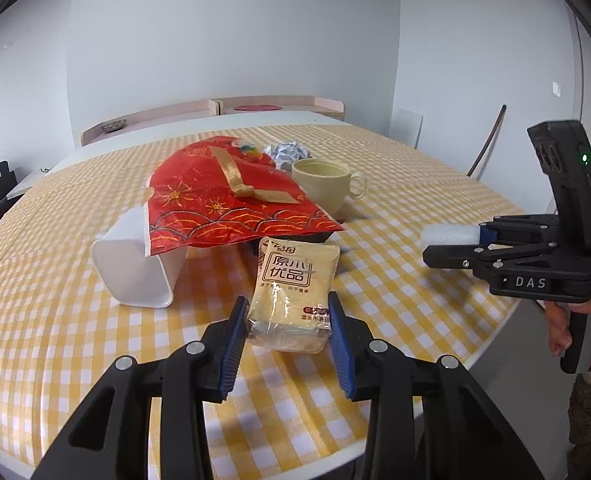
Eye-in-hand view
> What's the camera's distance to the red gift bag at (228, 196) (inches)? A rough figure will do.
Looks like 7 inches.
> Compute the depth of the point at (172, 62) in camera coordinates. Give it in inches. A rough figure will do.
Somewhere near 45 inches.
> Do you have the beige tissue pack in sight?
yes
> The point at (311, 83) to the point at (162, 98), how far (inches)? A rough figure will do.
Straight line: 45 inches.
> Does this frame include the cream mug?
yes
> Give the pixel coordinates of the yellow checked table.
(387, 252)
